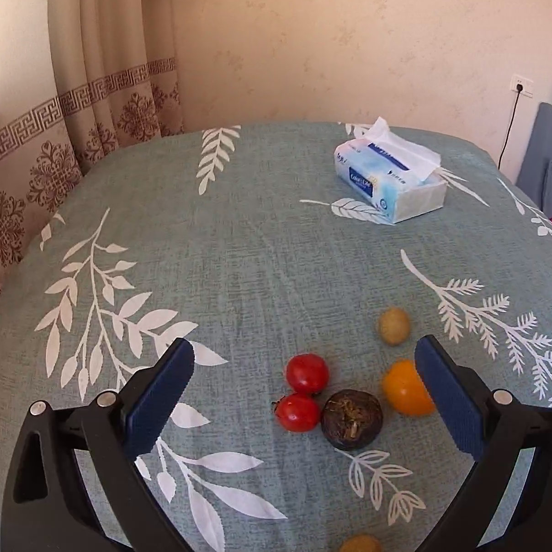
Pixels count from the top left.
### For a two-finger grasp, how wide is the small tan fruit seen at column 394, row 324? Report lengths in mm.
roughly 27 millimeters

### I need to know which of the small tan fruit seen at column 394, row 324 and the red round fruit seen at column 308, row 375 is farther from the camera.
the small tan fruit

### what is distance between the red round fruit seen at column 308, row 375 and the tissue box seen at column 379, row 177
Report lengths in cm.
roughly 22.1 centimeters

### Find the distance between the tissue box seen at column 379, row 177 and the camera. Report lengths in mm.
roughly 293 millimeters

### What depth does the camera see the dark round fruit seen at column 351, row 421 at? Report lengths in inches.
roughly 5.7 inches

